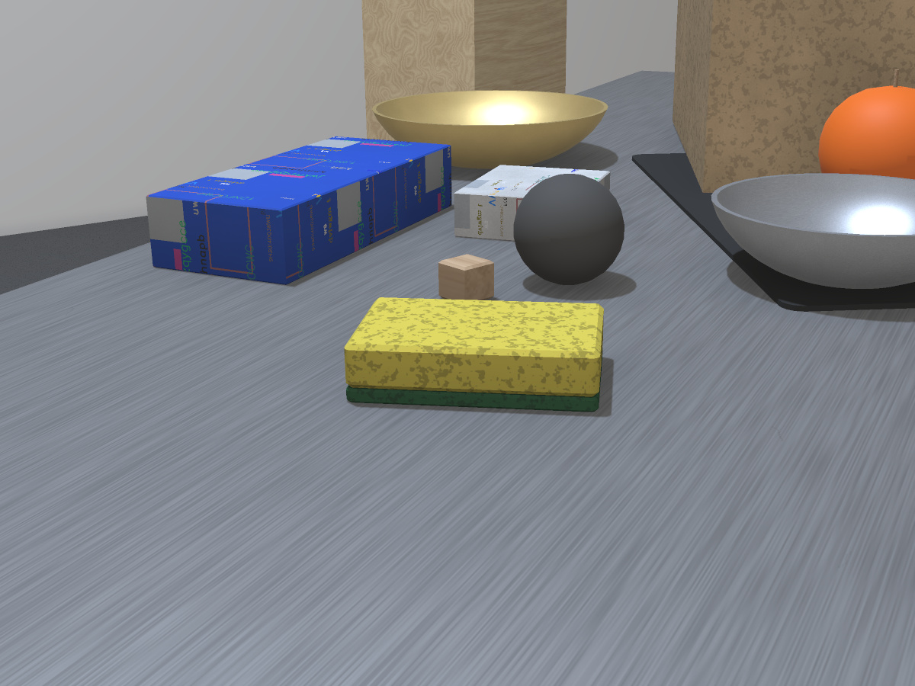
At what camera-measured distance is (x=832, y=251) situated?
1.867 feet

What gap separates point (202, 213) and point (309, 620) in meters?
0.356

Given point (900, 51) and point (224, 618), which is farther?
point (900, 51)

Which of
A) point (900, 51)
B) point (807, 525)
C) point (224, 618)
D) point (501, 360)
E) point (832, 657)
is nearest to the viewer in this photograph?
point (832, 657)

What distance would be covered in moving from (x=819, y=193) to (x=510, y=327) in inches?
11.02

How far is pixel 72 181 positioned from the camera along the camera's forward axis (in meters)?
3.851

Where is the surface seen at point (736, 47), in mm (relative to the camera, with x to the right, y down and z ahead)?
(180, -190, 783)

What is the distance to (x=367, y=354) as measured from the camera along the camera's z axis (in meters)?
0.473

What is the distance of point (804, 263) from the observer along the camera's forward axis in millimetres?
585

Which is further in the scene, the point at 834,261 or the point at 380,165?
the point at 380,165

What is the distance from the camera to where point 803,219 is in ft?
2.235

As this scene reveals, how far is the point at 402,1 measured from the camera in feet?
7.633

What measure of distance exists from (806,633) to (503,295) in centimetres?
31.5

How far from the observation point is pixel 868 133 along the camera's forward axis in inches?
28.17

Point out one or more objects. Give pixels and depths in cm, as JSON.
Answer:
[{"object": "bowl", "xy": [825, 213], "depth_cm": 68.4}]

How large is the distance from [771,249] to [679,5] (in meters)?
0.513

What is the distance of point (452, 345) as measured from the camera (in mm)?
471

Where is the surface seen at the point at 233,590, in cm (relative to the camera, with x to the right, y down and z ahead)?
(-6.4, 7.1, 34.9)
